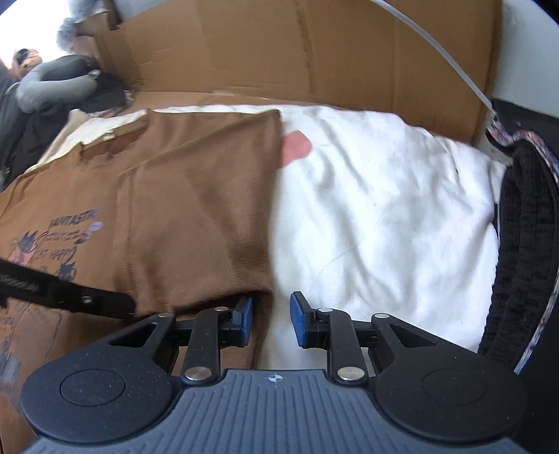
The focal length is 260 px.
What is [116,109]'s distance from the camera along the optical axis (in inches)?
19.91

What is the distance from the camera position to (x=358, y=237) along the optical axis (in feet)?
0.578

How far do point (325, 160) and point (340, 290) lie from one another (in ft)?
0.425

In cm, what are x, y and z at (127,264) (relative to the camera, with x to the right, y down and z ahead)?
(-11.9, 2.1, 18.4)

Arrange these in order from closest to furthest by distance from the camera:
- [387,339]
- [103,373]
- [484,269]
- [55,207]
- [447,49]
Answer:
1. [103,373]
2. [387,339]
3. [484,269]
4. [447,49]
5. [55,207]

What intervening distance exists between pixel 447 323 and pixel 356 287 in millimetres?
64

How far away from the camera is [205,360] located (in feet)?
0.200

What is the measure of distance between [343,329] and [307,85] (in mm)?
351

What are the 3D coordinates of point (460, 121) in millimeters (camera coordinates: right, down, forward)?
(216, -137, 225)

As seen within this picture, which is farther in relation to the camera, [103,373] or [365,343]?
[365,343]

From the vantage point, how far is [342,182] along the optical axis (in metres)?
0.211

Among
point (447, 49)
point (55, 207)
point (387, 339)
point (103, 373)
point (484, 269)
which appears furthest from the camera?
point (55, 207)

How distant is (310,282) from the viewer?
6.34 inches

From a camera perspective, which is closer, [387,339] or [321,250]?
[387,339]

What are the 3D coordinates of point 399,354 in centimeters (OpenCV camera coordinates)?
(3.4, 3.2, 6.1)

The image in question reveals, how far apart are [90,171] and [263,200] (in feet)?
0.912

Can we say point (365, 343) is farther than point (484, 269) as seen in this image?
No

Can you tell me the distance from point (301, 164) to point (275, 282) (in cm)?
11.9

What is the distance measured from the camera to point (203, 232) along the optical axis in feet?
0.630

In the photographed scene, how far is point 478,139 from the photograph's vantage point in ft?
0.729

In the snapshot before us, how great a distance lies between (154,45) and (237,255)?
565mm

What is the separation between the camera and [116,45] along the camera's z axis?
45.4 centimetres

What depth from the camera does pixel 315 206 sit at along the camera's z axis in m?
0.199
